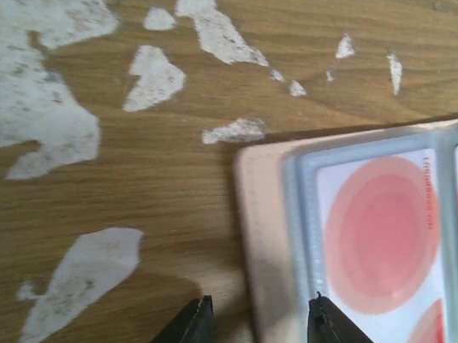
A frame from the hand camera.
Query: What is the fingertip distance to the red disc @ [381, 236]?
A. 51 mm B. 95 mm
Result: A. 51 mm
